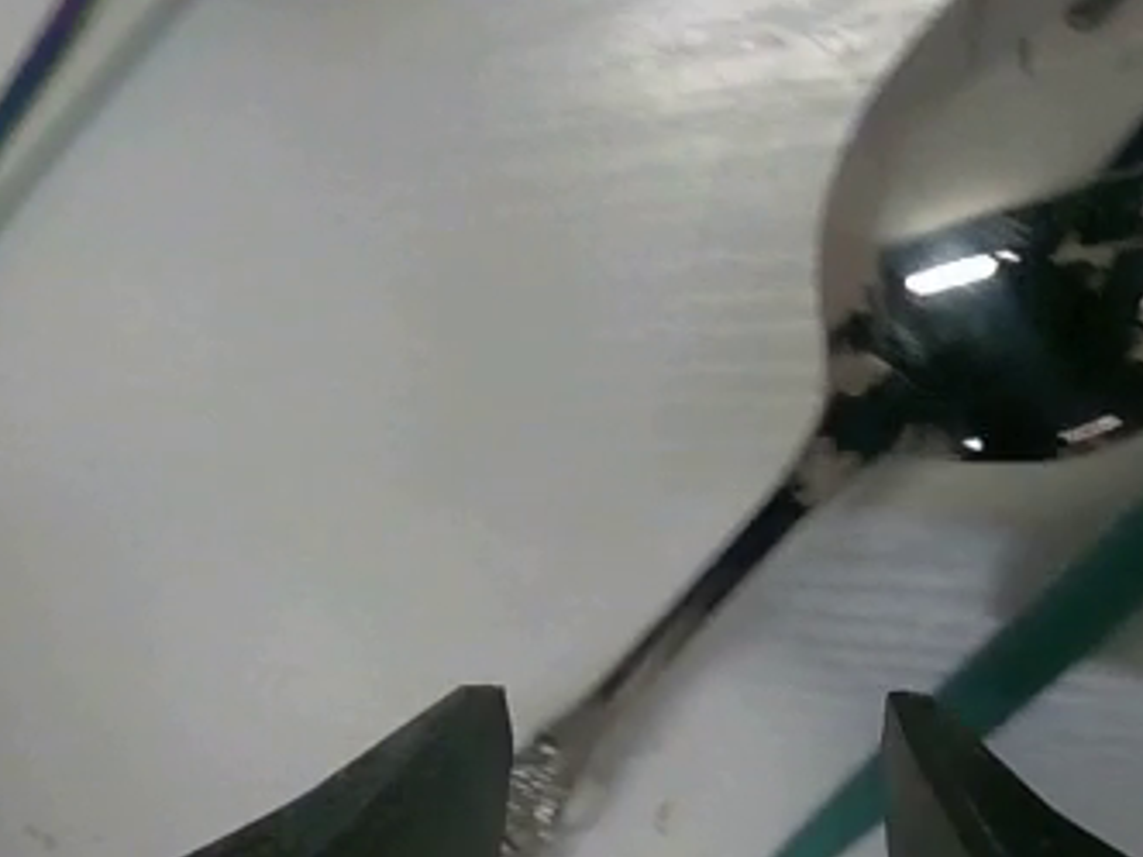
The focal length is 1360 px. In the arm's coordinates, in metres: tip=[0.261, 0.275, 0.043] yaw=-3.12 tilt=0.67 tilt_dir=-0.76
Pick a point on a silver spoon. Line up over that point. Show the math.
Silver spoon: at (1106, 191)
Where the gripper would land: (811, 621)
Offset right in the image ≈ 0.033 m
Offset up in the image ≈ 0.056 m
Image right, in the arm's axes = (cos(yaw), sin(yaw)) = (cos(-3.12), sin(-3.12)) = (-1.000, -0.022)
Image up, in the arm's axes = (-sin(yaw), cos(yaw)) = (0.022, -1.000)
Move = offset right × image right + offset up × image up = 0.033 × (-1.000, -0.022) + 0.056 × (0.022, -1.000) = (-0.032, -0.057) m
New position = tip + move = (0.261, 0.275) + (-0.032, -0.057) = (0.229, 0.218) m
Length of the move = √((-0.032)² + (-0.057)²) = 0.065 m
Lined up before the move (within 0.02 m)? 0.065 ≥ 0.02, so no
